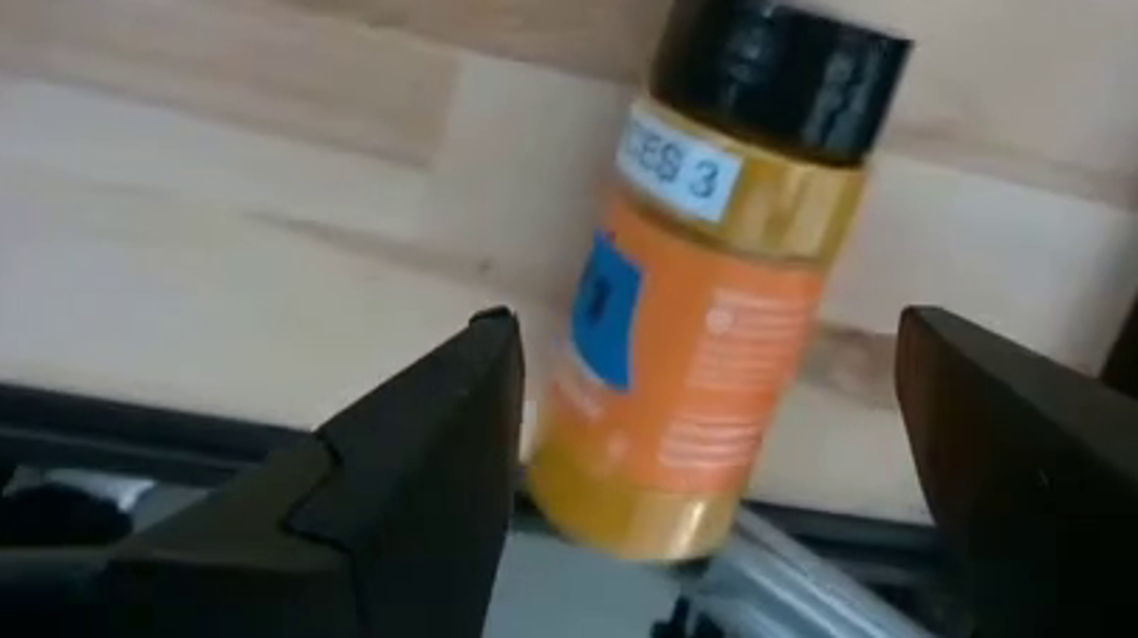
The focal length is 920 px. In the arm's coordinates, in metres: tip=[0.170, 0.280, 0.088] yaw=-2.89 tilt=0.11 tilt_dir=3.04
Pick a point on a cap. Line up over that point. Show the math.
Cap: pixel (777, 71)
Going straight down, the gripper lands at: (672, 183)
Error right in the picture ≈ 0.019 m
Error up in the picture ≈ 0.020 m
Picture right, in the arm's axes = (cos(yaw), sin(yaw)) = (cos(-2.89), sin(-2.89)) = (-0.969, -0.249)
Picture up, in the arm's axes = (-sin(yaw), cos(yaw)) = (0.249, -0.969)
Move = error right × picture right + error up × picture up = 0.019 × (-0.969, -0.249) + 0.020 × (0.249, -0.969) = (-0.013, -0.024) m
Goal = tip + move = (0.170, 0.280) + (-0.013, -0.024) = (0.157, 0.256) m
Length of the move = √((-0.013)² + (-0.024)²) = 0.027 m
Already lined up (within 0.02 m)? 0.027 ≥ 0.02, so no
